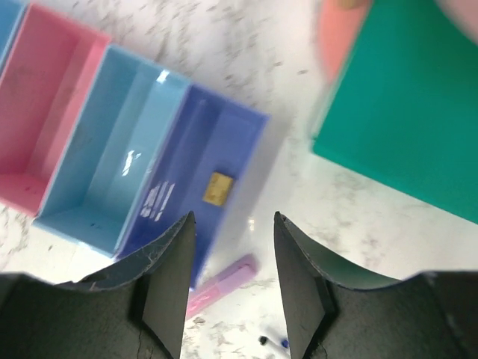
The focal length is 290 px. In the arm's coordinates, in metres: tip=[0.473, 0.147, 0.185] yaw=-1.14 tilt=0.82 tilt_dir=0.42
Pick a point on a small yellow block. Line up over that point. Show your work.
Small yellow block: at (219, 186)
Where the gripper would land: (233, 193)
Error right in the image ≈ -0.014 m
Error up in the image ≈ 0.008 m
Image right, in the arm's axes = (cos(yaw), sin(yaw)) = (cos(-1.14), sin(-1.14)) = (0.418, -0.909)
Image up, in the arm's axes = (-sin(yaw), cos(yaw)) = (0.909, 0.418)
Move = error right · image right + error up · image up = -0.014 · (0.418, -0.909) + 0.008 · (0.909, 0.418) = (0.001, 0.016) m
New position = tip + move = (0.473, 0.147) + (0.001, 0.016) = (0.474, 0.163) m
Distance to move = √(0.001² + 0.016²) = 0.016 m
Lined up to begin with (within 0.02 m)? 0.016 < 0.02, so yes
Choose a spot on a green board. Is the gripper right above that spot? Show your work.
Green board: at (400, 126)
Where the gripper would land: (233, 193)
Error right in the image ≈ 0.165 m
Error up in the image ≈ 0.066 m
Image right, in the arm's axes = (cos(yaw), sin(yaw)) = (cos(-1.14), sin(-1.14)) = (0.418, -0.909)
Image up, in the arm's axes = (-sin(yaw), cos(yaw)) = (0.909, 0.418)
Move = error right · image right + error up · image up = 0.165 · (0.418, -0.909) + 0.066 · (0.909, 0.418) = (0.129, -0.122) m
New position = tip + move = (0.473, 0.147) + (0.129, -0.122) = (0.602, 0.025) m
Distance to move = √(0.129² + (-0.122)²) = 0.178 m
Lined up (within 0.02 m)? 0.178 ≥ 0.02, so no
